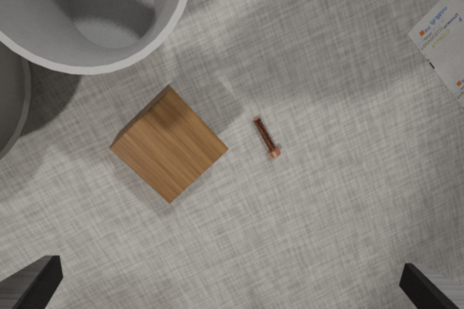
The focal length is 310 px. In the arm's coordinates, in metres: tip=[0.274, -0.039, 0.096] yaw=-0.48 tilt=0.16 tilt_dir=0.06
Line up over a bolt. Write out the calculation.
Bolt: pixel (267, 138)
Where the gripper would land: (194, 173)
Error right in the image ≈ 0.061 m
Error up in the image ≈ 0.013 m
Image right, in the arm's axes = (cos(yaw), sin(yaw)) = (cos(-0.48), sin(-0.48)) = (0.887, -0.462)
Image up, in the arm's axes = (-sin(yaw), cos(yaw)) = (0.462, 0.887)
Move = error right × image right + error up × image up = 0.061 × (0.887, -0.462) + 0.013 × (0.462, 0.887) = (0.060, -0.017) m
Target = tip + move = (0.274, -0.039) + (0.060, -0.017) = (0.334, -0.056) m
Length of the move = √(0.060² + (-0.017)²) = 0.062 m
Lined up already (within 0.02 m)? 0.062 ≥ 0.02, so no
